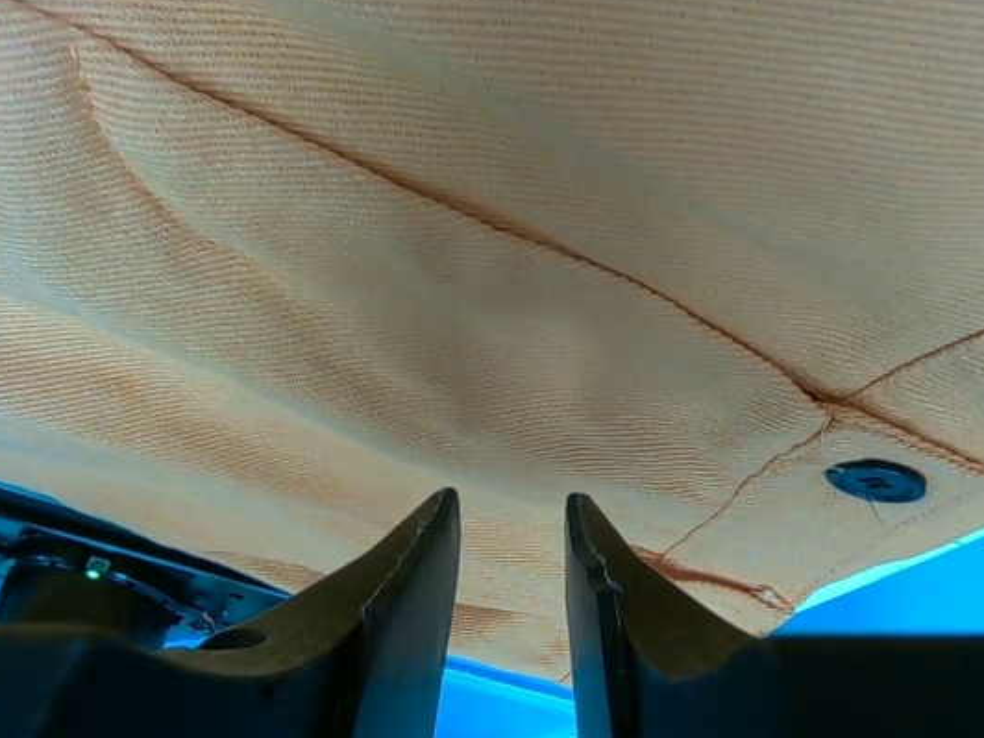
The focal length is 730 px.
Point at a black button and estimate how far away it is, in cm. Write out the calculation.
Position in the image: (875, 481)
Opposite edges: (825, 472), (926, 489)
Size in pixels = √((926 - 825)² + (489 - 472)²) = 102 px
True size ≈ 2.0 cm
Distance = focal length × true size / size in pixels = 730 × 2.0 / 102 = 14.3 cm
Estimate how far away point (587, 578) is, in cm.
9.7
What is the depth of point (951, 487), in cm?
14.5
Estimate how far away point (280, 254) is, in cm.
12.0
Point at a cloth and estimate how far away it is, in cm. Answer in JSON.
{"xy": [315, 250], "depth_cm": 11.9}
